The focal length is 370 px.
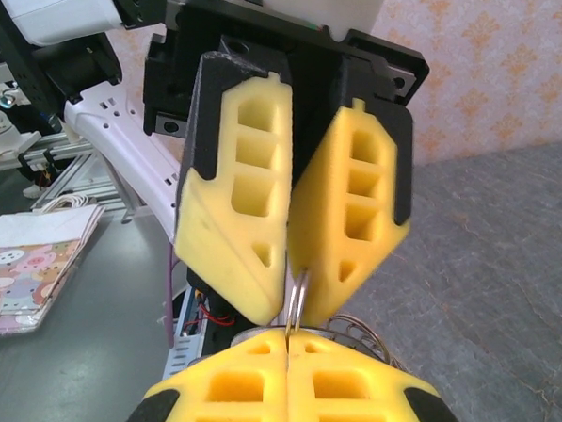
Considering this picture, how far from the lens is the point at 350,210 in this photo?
10.4 cm

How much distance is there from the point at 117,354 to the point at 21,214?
466mm

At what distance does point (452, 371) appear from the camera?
1.271 ft

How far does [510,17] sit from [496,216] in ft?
1.063

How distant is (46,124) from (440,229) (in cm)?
122.3

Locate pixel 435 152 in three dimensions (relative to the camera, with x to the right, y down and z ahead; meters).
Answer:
(0.309, -0.118, 0.728)

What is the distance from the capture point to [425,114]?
68.2 centimetres

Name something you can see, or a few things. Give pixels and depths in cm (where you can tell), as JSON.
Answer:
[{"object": "patterned paper bag", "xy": [31, 251], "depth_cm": 67.3}, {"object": "thin metal keyring", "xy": [297, 297]}]

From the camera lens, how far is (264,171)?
0.095 meters

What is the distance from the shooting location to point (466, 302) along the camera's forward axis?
0.448 metres

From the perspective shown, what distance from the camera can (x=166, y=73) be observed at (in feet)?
0.416

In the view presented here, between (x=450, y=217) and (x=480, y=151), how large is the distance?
0.240 meters

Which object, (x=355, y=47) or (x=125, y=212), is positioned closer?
(x=355, y=47)

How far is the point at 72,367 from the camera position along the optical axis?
1.605 ft

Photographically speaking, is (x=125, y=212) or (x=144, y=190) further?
(x=125, y=212)

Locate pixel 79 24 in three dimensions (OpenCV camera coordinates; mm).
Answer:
(-170, -157, 311)

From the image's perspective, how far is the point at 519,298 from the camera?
43.8 cm

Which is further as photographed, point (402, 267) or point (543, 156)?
point (543, 156)
